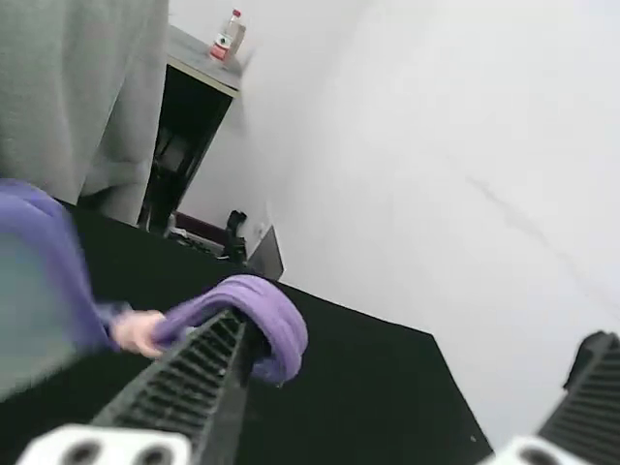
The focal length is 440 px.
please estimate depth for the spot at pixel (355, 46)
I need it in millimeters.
1352 millimeters
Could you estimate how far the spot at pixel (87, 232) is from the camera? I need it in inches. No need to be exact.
19 inches
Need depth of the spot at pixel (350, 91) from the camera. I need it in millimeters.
1285 millimeters
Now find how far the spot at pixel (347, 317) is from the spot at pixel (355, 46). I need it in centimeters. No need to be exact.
103 centimeters
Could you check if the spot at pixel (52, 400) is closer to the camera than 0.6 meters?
Yes
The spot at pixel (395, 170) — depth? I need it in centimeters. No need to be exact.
97 centimeters
